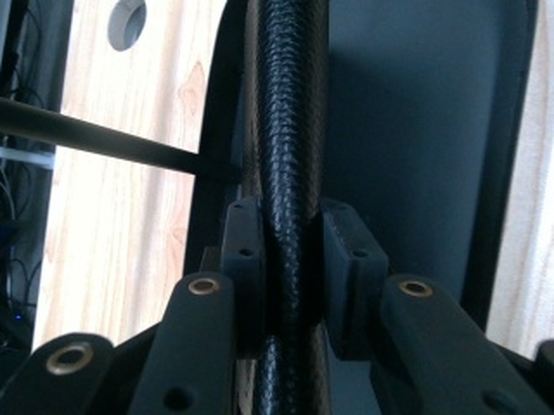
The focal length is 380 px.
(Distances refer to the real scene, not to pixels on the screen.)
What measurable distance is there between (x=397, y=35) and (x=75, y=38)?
306 mm

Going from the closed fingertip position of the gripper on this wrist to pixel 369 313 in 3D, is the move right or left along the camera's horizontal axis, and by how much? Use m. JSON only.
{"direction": "right", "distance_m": 0.017}

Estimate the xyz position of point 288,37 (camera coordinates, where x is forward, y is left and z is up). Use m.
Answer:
(0.108, -0.003, 0.049)

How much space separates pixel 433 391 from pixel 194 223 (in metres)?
0.183

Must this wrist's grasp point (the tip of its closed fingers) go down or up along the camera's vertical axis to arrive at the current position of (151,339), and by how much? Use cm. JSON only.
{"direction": "down", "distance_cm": 1.9}

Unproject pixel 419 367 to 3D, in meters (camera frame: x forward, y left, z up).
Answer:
(0.058, -0.021, -0.024)

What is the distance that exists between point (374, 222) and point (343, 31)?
0.107 m

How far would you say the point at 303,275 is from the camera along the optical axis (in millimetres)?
95

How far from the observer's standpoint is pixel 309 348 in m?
0.093

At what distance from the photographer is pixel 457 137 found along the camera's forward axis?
0.181 metres

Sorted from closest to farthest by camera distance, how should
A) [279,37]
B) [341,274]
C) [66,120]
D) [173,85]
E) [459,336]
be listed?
1. [459,336]
2. [341,274]
3. [279,37]
4. [66,120]
5. [173,85]

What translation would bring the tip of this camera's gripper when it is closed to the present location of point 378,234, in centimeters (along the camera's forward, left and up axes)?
(8.5, -5.0, -0.7)

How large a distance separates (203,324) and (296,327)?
36 millimetres

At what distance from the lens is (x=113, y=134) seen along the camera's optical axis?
0.505 ft

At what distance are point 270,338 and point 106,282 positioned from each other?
0.849ft

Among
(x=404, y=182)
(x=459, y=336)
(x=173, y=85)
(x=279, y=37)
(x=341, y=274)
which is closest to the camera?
(x=459, y=336)

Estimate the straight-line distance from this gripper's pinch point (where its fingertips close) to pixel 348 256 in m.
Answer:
0.036

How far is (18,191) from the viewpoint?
1.615 m

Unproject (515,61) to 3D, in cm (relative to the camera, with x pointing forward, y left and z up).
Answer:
(17.1, -10.4, 6.4)

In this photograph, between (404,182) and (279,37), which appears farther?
(404,182)

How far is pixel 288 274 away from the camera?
0.309 ft

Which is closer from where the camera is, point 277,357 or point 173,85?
point 277,357

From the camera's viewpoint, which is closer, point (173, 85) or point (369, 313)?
point (369, 313)

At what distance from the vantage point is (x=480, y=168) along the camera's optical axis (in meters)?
0.176

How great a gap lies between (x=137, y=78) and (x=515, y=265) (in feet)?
0.933

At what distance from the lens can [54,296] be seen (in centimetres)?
34.3

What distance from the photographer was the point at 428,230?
0.186 m
